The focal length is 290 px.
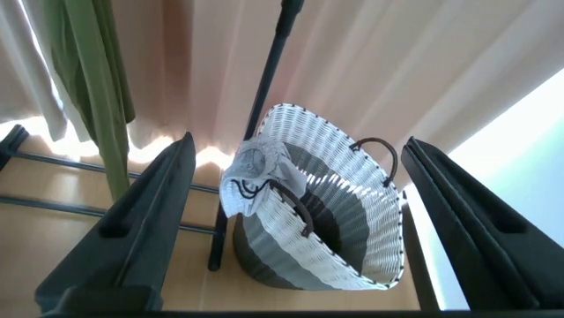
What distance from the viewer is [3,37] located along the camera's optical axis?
658 mm

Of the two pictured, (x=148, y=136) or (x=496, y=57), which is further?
(x=148, y=136)

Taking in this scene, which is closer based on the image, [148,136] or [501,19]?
[501,19]

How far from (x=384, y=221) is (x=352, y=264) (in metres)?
0.170

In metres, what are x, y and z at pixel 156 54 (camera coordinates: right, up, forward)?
(-0.335, 0.287, 0.753)

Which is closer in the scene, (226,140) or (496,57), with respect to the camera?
(496,57)

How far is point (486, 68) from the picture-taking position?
78.0cm

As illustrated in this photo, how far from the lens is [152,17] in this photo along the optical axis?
0.667 metres

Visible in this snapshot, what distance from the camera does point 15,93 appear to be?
802mm

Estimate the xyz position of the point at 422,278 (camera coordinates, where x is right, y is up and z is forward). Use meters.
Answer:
(0.581, -0.482, 1.166)

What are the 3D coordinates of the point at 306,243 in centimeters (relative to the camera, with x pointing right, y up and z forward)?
(5.6, -18.5, 64.4)

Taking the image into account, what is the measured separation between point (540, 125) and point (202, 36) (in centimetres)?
99.7

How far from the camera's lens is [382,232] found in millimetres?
774

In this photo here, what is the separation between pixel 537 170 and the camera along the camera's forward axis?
0.833 metres

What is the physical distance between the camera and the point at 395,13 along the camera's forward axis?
0.696m

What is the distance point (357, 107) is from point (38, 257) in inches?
41.56

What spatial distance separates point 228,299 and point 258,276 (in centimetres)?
11.7

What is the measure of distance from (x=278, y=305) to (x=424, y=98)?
32.65 inches

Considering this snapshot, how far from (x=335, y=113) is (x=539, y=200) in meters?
0.651

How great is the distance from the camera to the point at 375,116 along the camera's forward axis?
0.984 m

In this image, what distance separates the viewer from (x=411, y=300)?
3.731 ft
